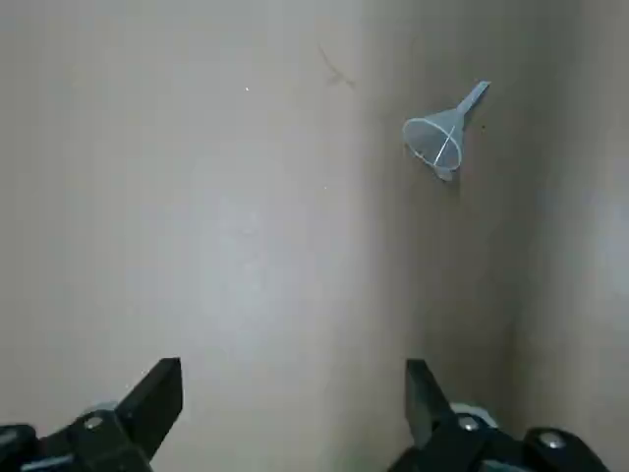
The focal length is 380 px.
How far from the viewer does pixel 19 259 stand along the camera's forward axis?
0.583m

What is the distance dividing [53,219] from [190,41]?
332 mm

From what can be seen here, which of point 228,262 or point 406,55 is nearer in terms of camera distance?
point 406,55

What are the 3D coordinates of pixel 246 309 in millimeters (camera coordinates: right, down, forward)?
(-108, 105, 591)

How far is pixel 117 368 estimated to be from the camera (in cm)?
61.8

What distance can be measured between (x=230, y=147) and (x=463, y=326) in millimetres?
442

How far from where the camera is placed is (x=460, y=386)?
0.609 m

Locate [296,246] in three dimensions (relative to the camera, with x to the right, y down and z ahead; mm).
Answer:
(-30, 7, 569)

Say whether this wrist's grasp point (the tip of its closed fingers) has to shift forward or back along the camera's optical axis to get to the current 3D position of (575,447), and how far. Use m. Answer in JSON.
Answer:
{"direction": "back", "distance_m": 0.069}

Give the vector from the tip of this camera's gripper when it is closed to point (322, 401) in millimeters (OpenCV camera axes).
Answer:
(19, 211, 465)

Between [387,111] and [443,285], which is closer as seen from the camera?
[387,111]

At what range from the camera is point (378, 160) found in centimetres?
54.1

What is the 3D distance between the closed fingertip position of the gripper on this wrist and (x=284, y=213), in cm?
41.5

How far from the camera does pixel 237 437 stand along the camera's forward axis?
2.097 ft

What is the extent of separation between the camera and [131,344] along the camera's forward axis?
60.8 cm

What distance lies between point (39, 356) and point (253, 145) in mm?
492

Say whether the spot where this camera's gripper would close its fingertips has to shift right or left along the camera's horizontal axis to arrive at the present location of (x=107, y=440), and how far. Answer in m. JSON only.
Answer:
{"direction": "left", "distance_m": 0.041}

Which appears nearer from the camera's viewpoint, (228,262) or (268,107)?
(268,107)

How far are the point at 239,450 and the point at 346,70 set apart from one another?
2.058ft

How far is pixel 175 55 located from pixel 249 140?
15.0cm

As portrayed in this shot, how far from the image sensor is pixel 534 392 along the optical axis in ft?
1.997

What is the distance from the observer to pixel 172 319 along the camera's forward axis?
597 mm

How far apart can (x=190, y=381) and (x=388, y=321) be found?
336 millimetres

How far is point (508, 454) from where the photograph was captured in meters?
0.092

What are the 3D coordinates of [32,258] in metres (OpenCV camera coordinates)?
(-0.436, 0.026, 0.582)
